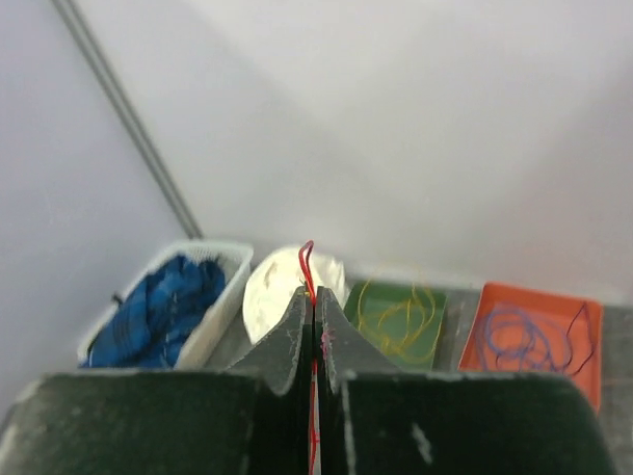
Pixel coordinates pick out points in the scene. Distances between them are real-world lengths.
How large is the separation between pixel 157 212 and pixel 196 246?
0.413 feet

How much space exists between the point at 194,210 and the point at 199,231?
7.2cm

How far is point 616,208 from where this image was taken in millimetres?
613

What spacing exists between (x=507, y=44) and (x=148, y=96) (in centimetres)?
66.5

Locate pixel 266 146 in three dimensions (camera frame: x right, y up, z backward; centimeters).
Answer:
(-9.8, 17.9, -79.8)

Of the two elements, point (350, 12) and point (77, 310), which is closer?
point (350, 12)

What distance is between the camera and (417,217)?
2.539 feet

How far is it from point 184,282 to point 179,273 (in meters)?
0.047

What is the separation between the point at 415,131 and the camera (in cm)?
65.7

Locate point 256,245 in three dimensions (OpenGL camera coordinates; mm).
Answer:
(-152, -21, -1028)

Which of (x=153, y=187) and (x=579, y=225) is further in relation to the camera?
(x=153, y=187)

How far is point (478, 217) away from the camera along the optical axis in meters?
0.721

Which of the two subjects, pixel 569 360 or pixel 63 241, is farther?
pixel 63 241

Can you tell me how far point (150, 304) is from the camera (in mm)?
726

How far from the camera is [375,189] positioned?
2.520 ft

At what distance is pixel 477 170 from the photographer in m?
0.662

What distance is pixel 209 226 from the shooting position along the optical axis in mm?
1048

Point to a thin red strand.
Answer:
(307, 262)
